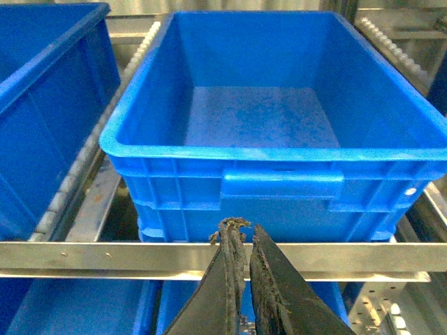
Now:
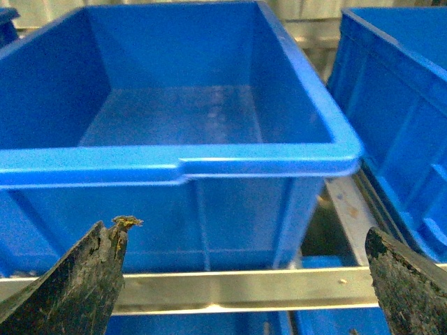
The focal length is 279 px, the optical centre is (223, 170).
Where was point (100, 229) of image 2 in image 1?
on the gripper
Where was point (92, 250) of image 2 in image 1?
on the gripper
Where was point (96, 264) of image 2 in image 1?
on the gripper
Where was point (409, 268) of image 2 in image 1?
on the gripper
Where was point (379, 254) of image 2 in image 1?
on the gripper
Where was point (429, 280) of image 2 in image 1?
on the gripper
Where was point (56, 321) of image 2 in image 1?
on the gripper
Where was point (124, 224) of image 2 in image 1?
on the gripper
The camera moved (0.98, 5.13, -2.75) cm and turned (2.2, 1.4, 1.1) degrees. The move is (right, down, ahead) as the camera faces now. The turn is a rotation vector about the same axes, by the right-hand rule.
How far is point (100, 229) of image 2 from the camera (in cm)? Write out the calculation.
Match in image 1: it moves with the camera, so can't triangulate
Depth by eye ≈ 8.8 cm
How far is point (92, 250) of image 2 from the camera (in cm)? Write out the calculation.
Match in image 1: it moves with the camera, so can't triangulate
Depth by eye ≈ 8.1 cm
